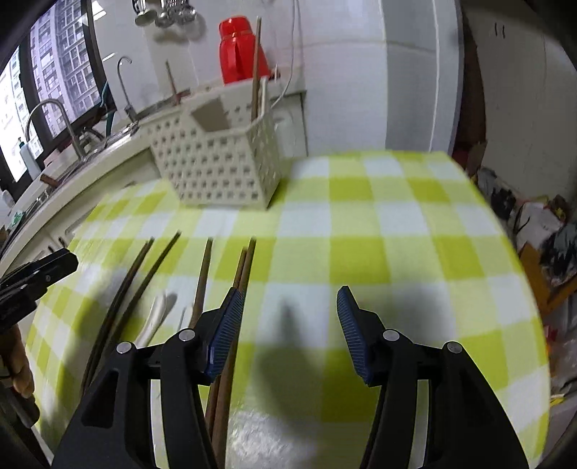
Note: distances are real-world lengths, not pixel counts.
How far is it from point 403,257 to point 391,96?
12.54 inches

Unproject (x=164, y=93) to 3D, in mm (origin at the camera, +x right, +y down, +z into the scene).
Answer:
(-528, -610, 673)

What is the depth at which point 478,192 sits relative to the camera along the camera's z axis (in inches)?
9.51

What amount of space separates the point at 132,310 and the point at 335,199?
27.6cm

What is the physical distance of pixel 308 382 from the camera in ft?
0.45

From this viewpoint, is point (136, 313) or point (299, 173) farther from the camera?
point (299, 173)

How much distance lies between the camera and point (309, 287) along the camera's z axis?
0.629 ft

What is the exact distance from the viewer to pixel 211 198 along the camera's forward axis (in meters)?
0.28

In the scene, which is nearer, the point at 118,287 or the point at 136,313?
the point at 136,313

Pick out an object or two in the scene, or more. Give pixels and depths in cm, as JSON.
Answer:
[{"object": "green-and-white checked tablecloth", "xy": [397, 224], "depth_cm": 22.6}, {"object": "white perforated utensil basket", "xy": [220, 164], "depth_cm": 22.9}, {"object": "white spoon", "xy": [159, 314], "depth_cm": 18.3}]

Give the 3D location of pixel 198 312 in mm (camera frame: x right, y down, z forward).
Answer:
(-85, 68, 186)

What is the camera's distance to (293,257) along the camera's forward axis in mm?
217

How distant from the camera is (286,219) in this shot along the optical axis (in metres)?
0.26

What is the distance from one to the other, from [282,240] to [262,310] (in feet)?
0.26

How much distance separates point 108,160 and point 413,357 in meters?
0.63

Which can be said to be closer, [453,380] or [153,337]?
[453,380]

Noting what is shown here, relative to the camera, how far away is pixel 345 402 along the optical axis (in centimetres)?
12.2

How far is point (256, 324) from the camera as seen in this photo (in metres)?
0.17
